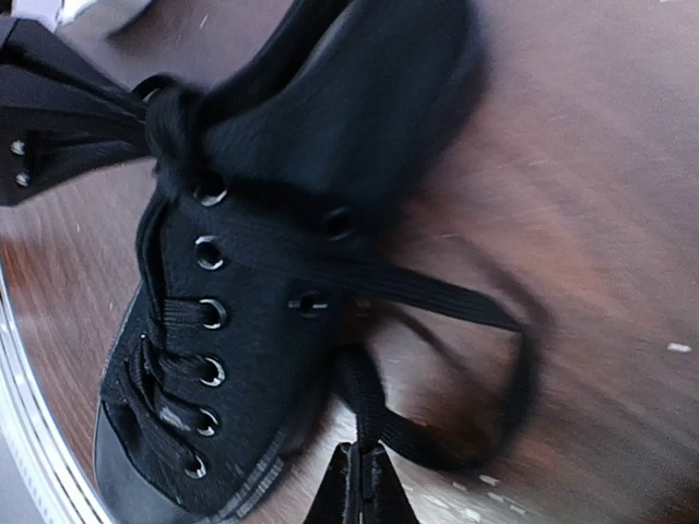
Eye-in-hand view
Quick one: depth of pixel column 104, row 259? I need it in cm. About 18.3 cm
Report the point-to-point distance between pixel column 209, row 274 and pixel column 74, row 96. I need it in cm. About 8.2 cm
Could you estimate how far pixel column 284, row 178 is from the camera? I need it in cm. About 10.1 cm
What's the distance from my viewpoint to pixel column 74, row 96? I need it in cm. About 9.3 cm
Checking: how far is pixel column 485, row 170 from my camera right now? I need it in cm. About 11.9 cm
Tell me the distance between the camera and pixel column 360, row 290. I need it in cm. About 10.9 cm
How far off is pixel column 209, row 274 from whoever took this picture? I need it in cm. About 9.7 cm
